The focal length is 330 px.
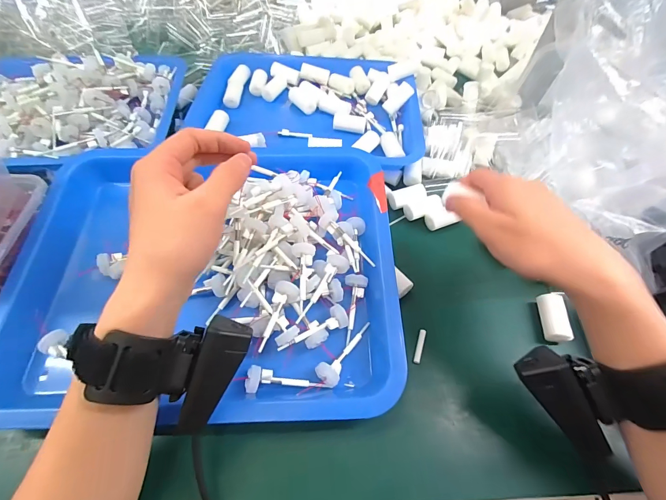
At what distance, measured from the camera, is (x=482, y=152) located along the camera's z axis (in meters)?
0.421

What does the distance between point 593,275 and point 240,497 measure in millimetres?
279

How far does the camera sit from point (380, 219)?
32.3 cm

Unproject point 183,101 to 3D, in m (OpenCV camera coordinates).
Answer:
(-0.214, -0.213, 0.478)

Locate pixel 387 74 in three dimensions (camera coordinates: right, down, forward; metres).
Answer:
(0.077, -0.247, 0.470)

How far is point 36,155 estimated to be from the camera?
14.01 inches

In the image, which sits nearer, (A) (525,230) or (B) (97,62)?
(A) (525,230)

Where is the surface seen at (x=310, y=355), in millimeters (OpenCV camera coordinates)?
(-19, 89, 282)

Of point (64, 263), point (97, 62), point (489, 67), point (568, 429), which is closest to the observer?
point (568, 429)

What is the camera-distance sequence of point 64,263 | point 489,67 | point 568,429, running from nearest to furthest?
point 568,429, point 64,263, point 489,67

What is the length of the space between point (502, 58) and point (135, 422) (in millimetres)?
653

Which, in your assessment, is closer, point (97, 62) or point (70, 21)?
point (97, 62)

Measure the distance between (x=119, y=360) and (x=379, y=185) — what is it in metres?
0.259

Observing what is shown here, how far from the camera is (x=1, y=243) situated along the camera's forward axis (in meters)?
0.281

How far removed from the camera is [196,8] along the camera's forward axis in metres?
0.604

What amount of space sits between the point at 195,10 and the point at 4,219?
0.503 m

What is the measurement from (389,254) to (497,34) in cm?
51.3

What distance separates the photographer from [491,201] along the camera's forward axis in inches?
9.31

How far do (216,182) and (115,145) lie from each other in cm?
26.7

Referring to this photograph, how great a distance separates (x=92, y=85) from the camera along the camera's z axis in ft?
1.354

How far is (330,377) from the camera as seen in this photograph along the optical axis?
0.269 meters

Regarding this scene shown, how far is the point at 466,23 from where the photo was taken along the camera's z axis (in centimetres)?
57.5

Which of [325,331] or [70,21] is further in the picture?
[70,21]
